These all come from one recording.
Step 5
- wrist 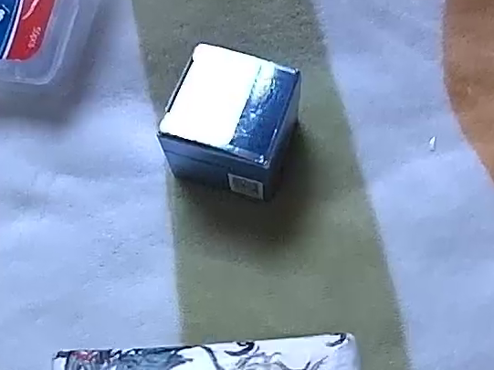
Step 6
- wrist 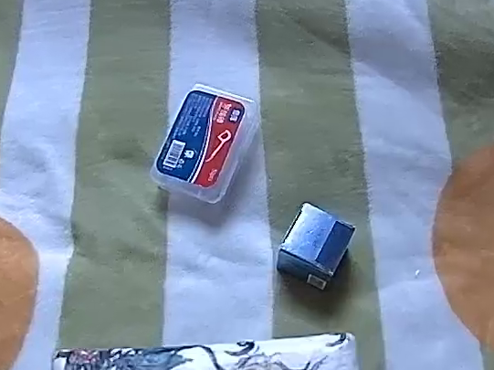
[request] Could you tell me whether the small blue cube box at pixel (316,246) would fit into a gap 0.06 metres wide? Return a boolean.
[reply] true
